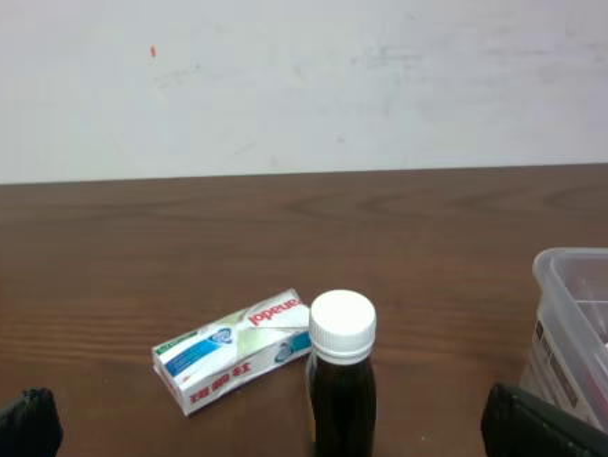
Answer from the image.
Is the white toothpaste box at pixel (x=211, y=359) closest to the right or left edge of the photo?
(1) left (2) right
Answer:
1
If the image centre were the origin and the x-axis pointed left, would the white toothpaste box at pixel (x=211, y=359)'s x value be negative or positive?
(1) positive (2) negative
Answer:
1
